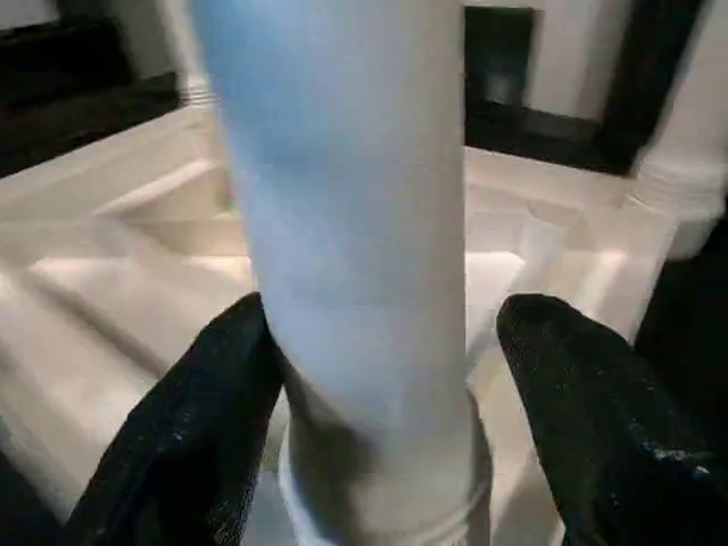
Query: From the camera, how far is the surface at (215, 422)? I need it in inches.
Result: 2.6 in
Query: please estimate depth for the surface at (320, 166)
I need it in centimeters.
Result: 6.2 cm
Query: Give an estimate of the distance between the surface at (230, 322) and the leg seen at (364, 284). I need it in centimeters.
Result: 3.0 cm
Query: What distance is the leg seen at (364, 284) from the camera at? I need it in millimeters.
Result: 70 mm
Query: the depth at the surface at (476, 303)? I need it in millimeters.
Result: 281 mm
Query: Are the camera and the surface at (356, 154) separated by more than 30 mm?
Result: yes
